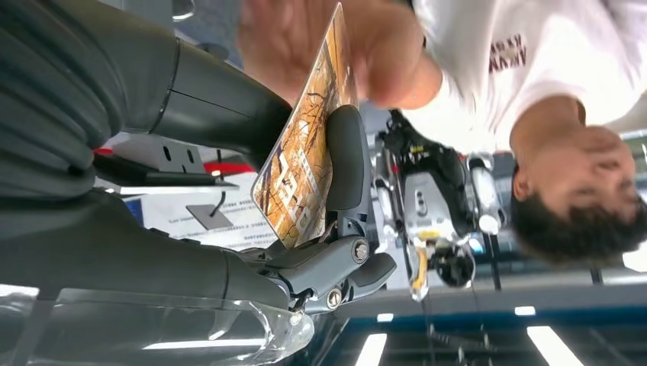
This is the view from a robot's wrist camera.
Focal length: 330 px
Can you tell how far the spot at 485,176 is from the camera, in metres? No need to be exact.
1.5 m.
